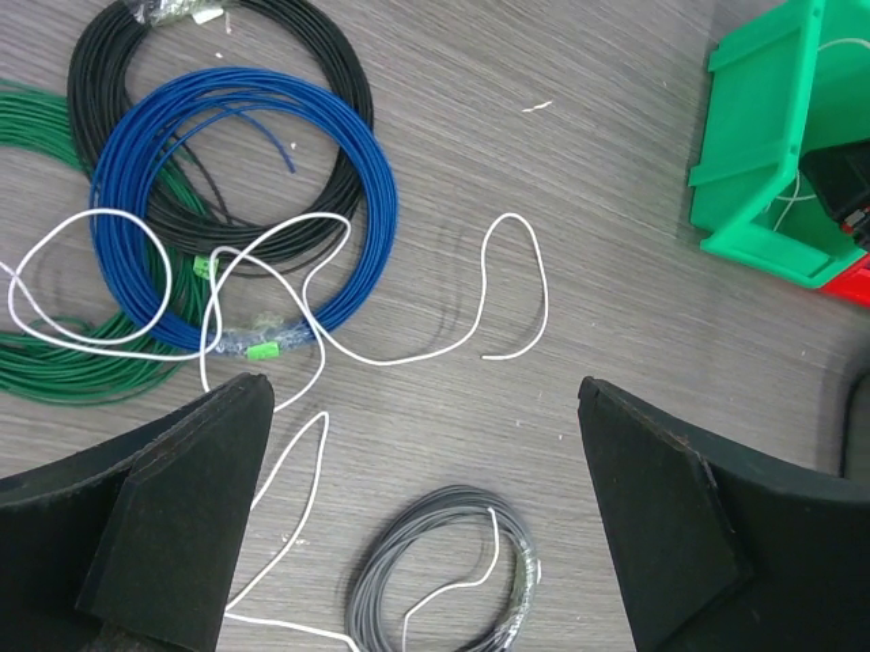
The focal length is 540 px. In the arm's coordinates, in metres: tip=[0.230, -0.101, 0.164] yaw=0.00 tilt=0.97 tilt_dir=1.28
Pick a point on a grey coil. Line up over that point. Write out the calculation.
Grey coil: at (369, 598)
Spot straight below the gripper: (317, 372)
Offset right in the image: about 0.028 m
Offset up in the image: about -0.124 m
Image right, in the arm's axes = (cos(yaw), sin(yaw)) = (cos(0.00), sin(0.00)) = (1.000, 0.000)
Image up, in the arm's axes = (-sin(yaw), cos(yaw)) = (0.000, 1.000)
Move = offset right * image right + offset up * image up = 0.028 * (1.000, 0.000) + (-0.124) * (0.000, 1.000) = (0.028, -0.124) m
Goal = tip + move = (0.230, -0.101) + (0.028, -0.124) = (0.258, -0.225) m
Length of the move = sqrt(0.028^2 + (-0.124)^2) = 0.127 m
Lined up before moving (within 0.02 m)? 0.127 >= 0.02, so no
